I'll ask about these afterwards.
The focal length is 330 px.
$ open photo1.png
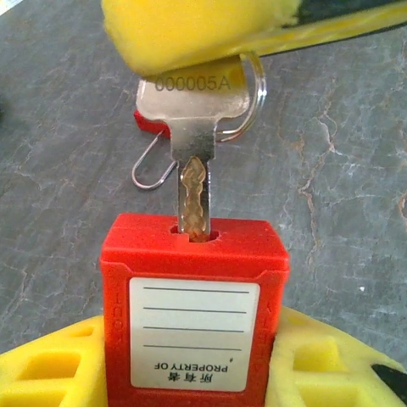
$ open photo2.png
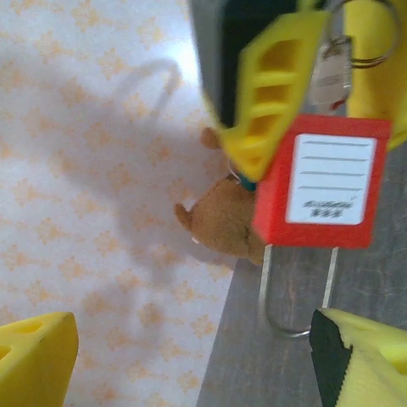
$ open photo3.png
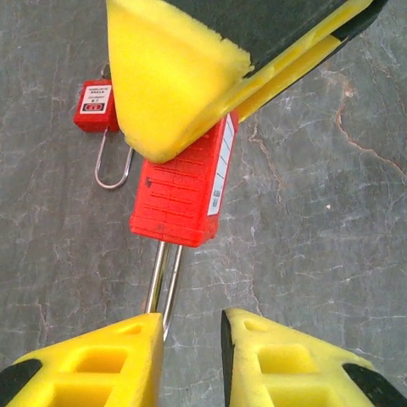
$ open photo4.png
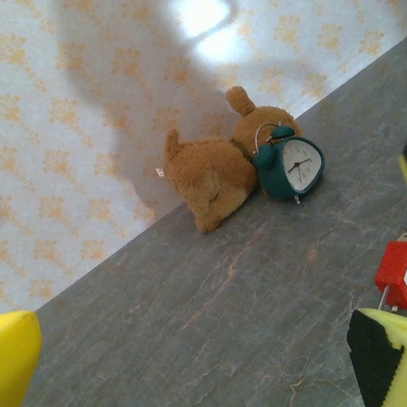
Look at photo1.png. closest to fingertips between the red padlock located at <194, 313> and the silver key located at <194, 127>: The red padlock.
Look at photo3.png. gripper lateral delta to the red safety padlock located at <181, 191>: Left 0.2 cm.
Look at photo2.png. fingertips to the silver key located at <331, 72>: 9.4 cm.
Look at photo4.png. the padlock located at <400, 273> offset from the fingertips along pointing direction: 15.4 cm.
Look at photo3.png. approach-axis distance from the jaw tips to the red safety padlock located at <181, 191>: 1.1 cm.
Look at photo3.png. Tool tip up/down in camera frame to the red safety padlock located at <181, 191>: Up.
